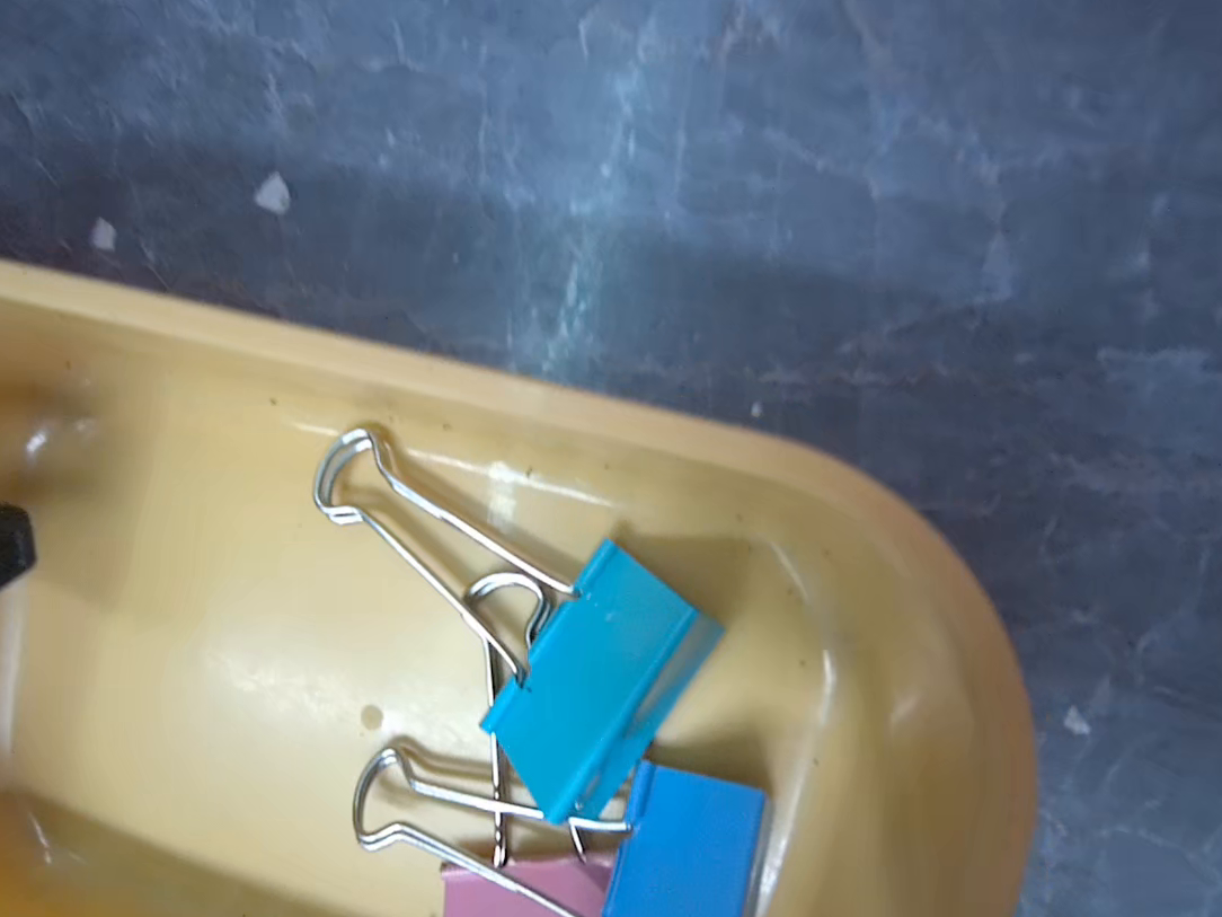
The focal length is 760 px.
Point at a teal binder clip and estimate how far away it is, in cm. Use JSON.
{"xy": [601, 676], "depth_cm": 16.8}
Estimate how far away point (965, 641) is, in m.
0.11
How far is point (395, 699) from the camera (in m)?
0.20
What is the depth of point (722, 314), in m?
0.17
